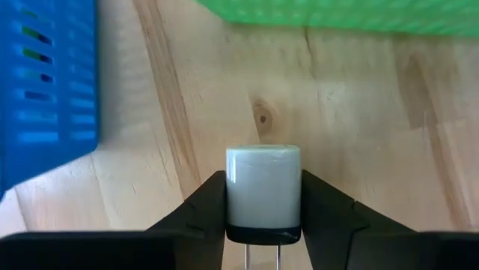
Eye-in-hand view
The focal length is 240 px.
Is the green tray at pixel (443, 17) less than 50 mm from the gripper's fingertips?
No

